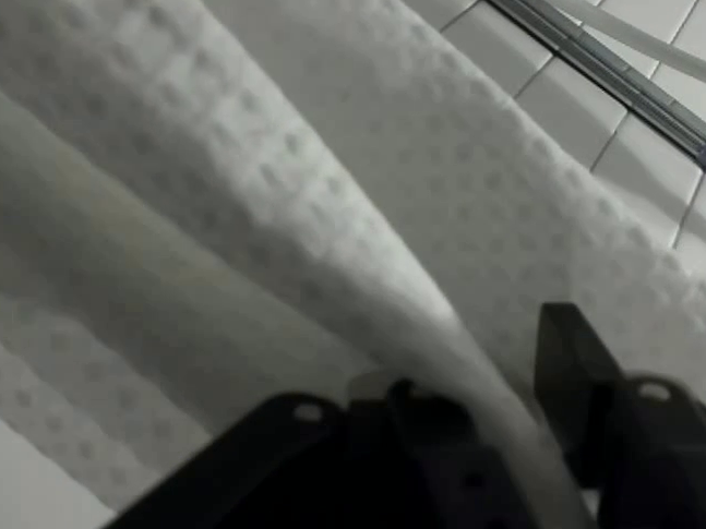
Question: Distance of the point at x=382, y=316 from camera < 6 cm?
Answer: nope

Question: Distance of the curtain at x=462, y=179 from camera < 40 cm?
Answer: yep

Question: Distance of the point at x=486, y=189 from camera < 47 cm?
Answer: yep

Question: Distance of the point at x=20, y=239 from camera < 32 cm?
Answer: yep

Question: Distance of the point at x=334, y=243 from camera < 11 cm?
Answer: nope

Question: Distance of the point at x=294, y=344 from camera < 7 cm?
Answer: nope

